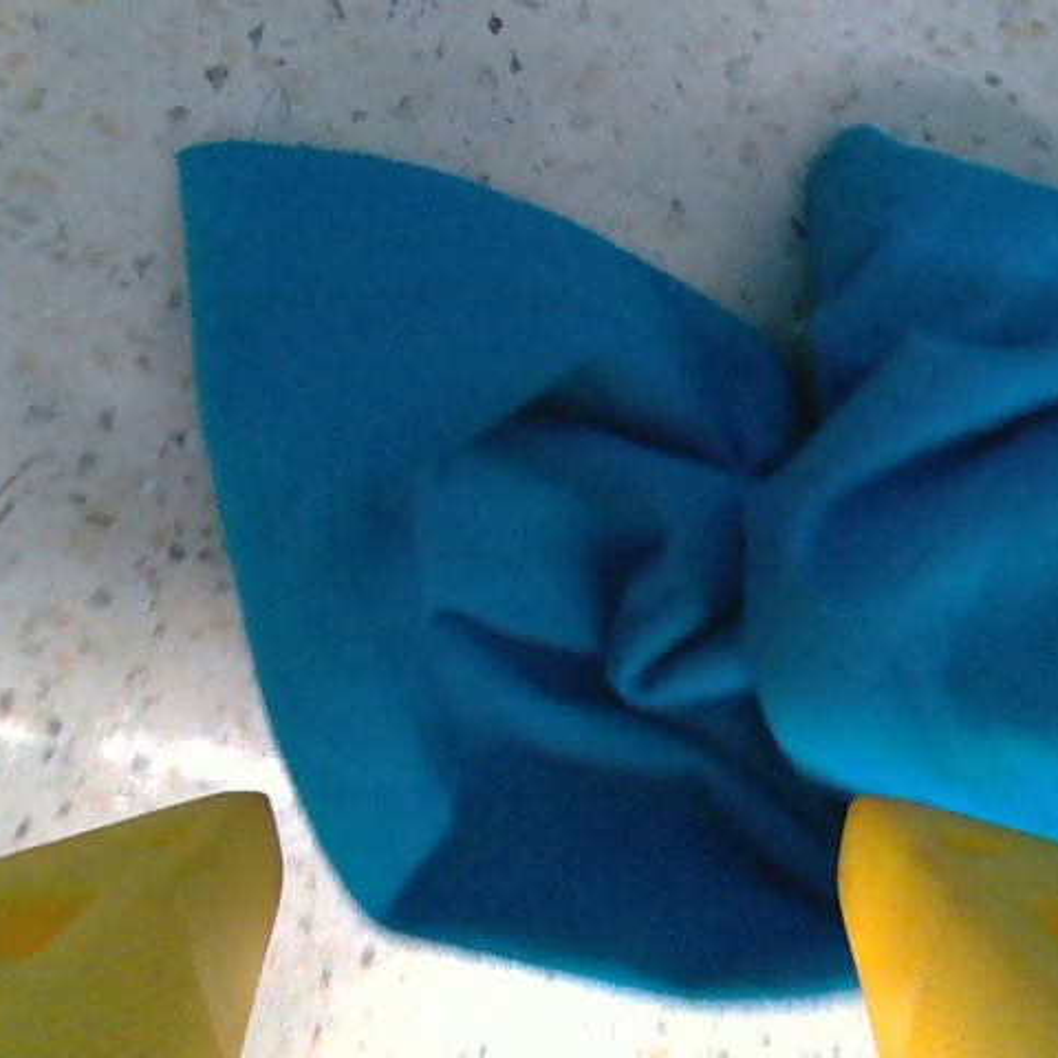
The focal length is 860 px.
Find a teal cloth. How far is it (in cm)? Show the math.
Position in the image: (596, 618)
Edge pixels: (715, 305), (729, 995)
Apparent span = sqrt((729 - 715)^2 + (995 - 305)^2) = 690 px
Actual span: about 9.3 cm
Depth = focal length * actual span / apparent span = 860 * 9.3 / 690 = 11.6 cm
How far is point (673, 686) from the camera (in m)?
0.119
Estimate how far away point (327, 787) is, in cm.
10.6
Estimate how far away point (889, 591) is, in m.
0.101
